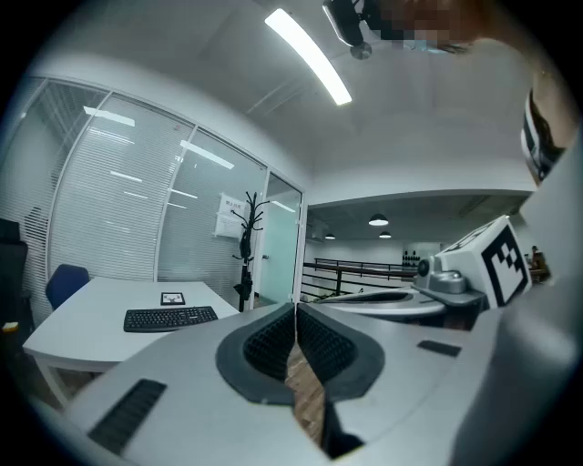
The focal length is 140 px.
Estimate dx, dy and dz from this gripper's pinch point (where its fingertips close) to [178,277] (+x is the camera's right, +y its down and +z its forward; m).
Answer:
(-1.062, 0.363, 0.925)

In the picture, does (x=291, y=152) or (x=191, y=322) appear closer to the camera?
(x=191, y=322)

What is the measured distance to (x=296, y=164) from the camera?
241.6 cm

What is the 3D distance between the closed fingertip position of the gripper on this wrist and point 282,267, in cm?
237.2

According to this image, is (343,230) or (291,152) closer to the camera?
(291,152)

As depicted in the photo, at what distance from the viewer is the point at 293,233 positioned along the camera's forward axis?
2.44 m

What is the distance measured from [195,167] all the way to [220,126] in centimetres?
65.1

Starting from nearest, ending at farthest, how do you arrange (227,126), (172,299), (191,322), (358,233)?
(191,322) → (172,299) → (227,126) → (358,233)

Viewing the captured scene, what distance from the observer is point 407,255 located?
4451 millimetres

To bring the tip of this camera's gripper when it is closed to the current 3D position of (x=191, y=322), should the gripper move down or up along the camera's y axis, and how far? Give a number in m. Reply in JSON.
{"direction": "down", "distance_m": 0.356}

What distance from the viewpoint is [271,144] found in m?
1.96

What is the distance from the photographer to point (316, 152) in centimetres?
283.4

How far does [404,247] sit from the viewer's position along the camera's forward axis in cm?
455.7

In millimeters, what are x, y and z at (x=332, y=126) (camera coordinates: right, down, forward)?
(783, -2093, 2227)

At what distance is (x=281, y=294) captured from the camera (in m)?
2.35

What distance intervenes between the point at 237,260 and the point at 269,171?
132.5 cm

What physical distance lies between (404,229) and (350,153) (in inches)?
173.23

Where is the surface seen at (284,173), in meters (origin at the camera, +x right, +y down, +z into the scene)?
(-0.121, -0.986, 2.160)

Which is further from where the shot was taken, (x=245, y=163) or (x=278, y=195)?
(x=278, y=195)

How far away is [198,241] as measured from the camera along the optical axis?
1200 millimetres

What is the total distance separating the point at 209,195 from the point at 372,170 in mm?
2369

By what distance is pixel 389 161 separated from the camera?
1.79 meters

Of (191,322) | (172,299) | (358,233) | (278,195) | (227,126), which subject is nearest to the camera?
(191,322)

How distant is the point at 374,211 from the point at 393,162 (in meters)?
2.92

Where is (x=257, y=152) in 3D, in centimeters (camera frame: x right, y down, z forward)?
(-49.0, -114.2, 175.2)

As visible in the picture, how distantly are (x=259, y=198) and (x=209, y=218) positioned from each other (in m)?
0.72

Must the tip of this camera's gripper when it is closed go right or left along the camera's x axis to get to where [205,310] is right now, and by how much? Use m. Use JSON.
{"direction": "left", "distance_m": 0.463}
